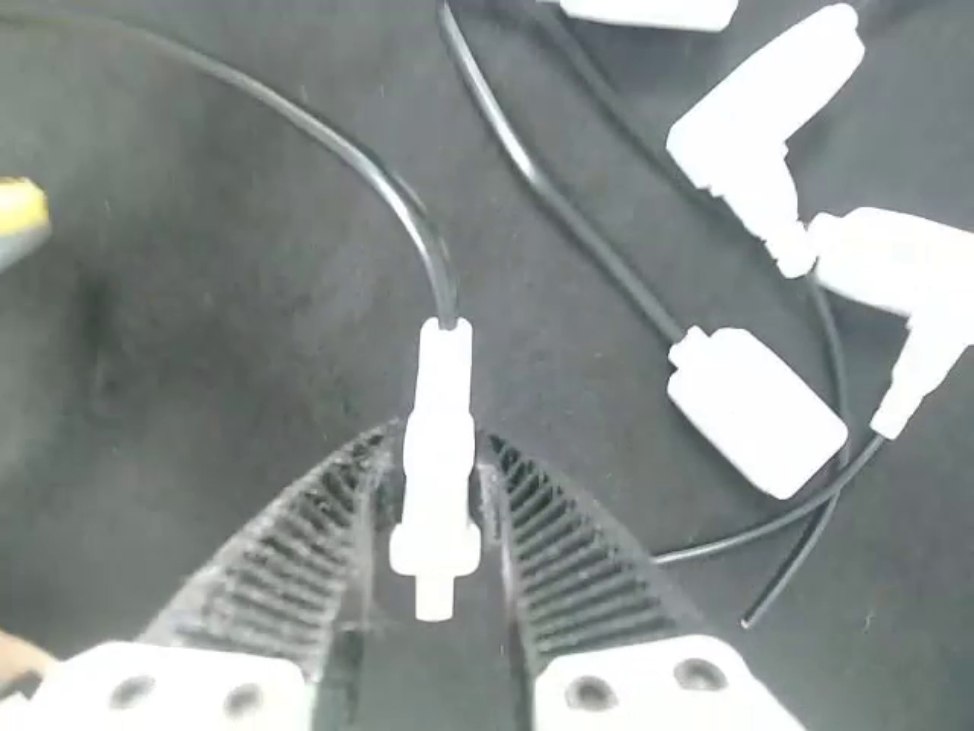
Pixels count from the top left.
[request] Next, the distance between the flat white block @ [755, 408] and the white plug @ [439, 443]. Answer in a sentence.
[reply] They're about 125 millimeters apart.
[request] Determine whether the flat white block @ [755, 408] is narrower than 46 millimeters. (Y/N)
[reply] Y
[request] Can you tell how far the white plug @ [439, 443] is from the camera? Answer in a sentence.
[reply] It's roughly 119 millimeters from the lens.
